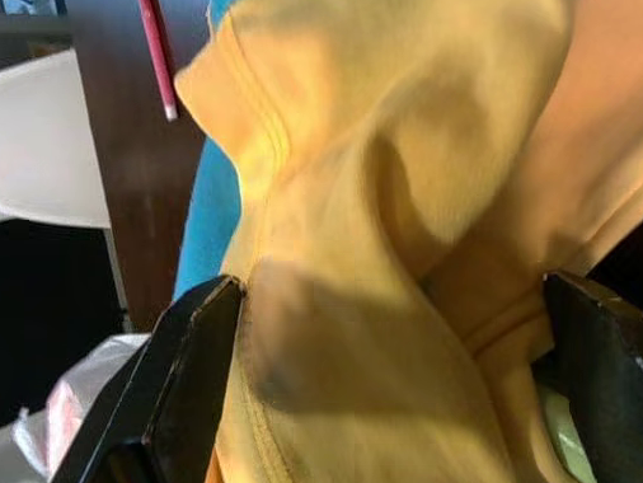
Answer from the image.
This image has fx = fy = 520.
Between the spot at (59,476) and the spot at (268,183), which is at greater depth?

the spot at (268,183)

Work out how far the spot at (378,118) is from the camera's viewpoint.

92 mm

I'd like the distance from the camera to the spot at (428,388).

93 mm

